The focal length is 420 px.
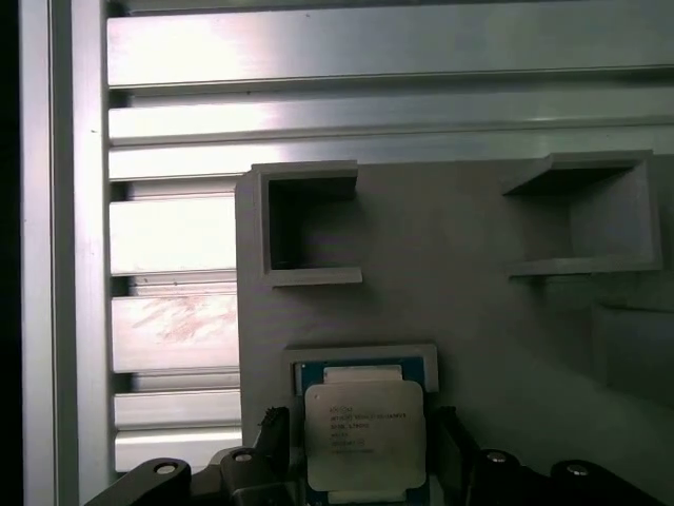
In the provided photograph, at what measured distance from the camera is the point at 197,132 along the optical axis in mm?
177

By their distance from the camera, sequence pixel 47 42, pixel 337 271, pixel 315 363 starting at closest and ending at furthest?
1. pixel 337 271
2. pixel 315 363
3. pixel 47 42

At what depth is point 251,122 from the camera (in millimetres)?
177

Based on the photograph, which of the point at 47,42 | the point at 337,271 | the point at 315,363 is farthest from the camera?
the point at 47,42

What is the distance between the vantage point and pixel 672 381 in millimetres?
131

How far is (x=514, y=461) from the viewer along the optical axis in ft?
0.380

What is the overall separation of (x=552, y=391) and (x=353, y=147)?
0.419 feet

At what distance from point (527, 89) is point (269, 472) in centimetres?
17.7

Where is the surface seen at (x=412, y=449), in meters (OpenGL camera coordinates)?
(0.027, -0.068, -0.147)

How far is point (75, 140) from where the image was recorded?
0.175 metres

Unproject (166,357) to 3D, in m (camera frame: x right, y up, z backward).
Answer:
(-0.070, -0.041, -0.172)

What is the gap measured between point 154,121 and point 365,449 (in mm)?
157

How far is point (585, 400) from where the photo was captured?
16.5cm

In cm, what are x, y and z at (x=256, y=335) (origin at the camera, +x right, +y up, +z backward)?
(-3.1, -3.0, -16.5)

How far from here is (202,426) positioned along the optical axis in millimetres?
171

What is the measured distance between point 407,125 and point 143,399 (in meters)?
0.159

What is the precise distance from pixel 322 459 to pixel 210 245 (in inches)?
3.70

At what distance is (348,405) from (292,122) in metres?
0.116

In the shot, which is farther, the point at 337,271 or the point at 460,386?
the point at 460,386

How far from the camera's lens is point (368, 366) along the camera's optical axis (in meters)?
0.153

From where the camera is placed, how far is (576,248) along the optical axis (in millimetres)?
164

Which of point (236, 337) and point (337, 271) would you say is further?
point (236, 337)

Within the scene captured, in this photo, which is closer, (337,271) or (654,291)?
(337,271)
